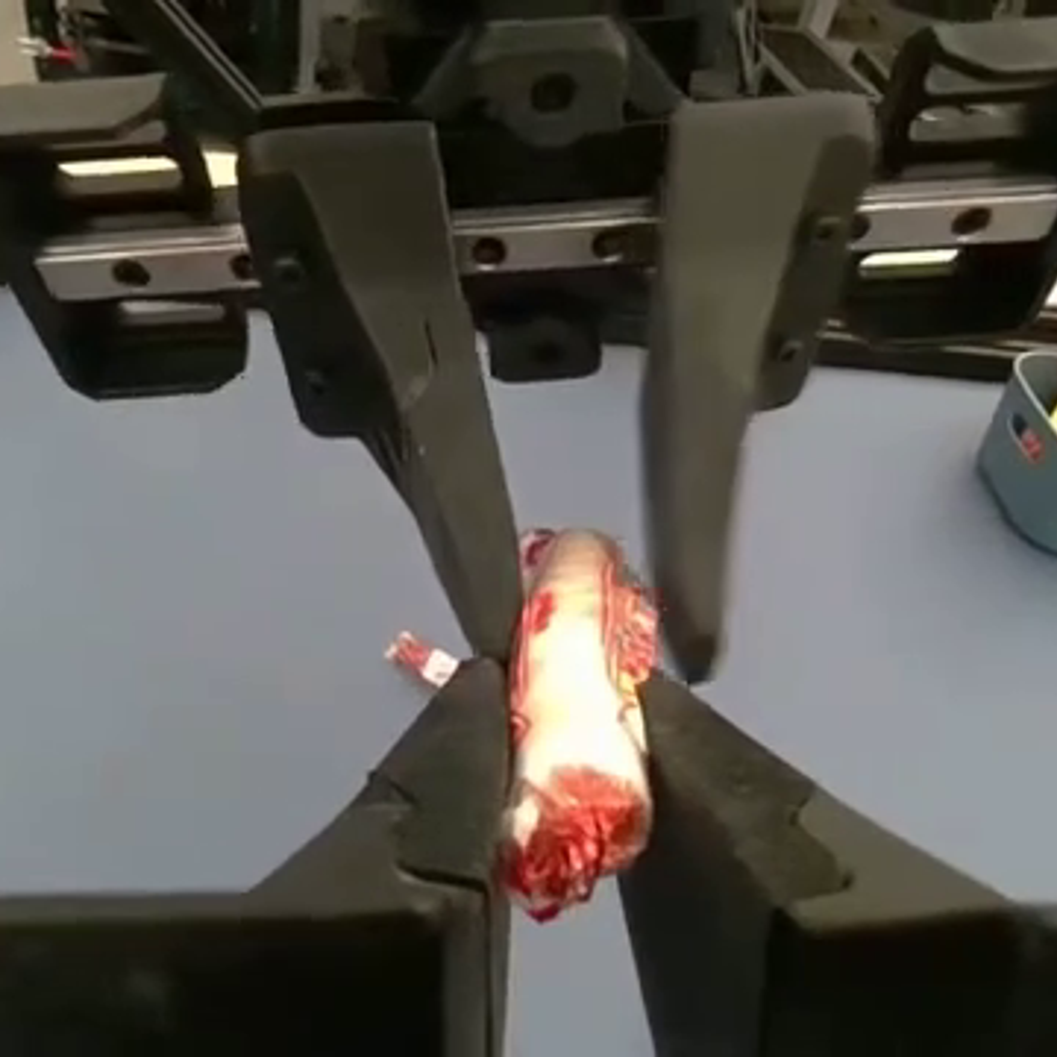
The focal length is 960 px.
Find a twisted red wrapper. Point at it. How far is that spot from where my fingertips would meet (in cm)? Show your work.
Where the fingertips would meet: at (575, 693), depth ≈ 10.9 cm
Twisted red wrapper: at (576, 823), depth ≈ 7.9 cm
Forward = object depth − fingertip depth = 7.9 − 10.9 = -3.0 cm
Right of the fingertips ≈ -0.3 cm
Down from the fingertips ≈ 0.6 cm
Distance = √(forward² + right² + down²) = √((-3.0)² + (-0.3)² + 0.6²) = 3.1 cm
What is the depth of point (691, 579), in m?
0.114
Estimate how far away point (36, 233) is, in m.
0.155
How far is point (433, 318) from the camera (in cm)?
13.2
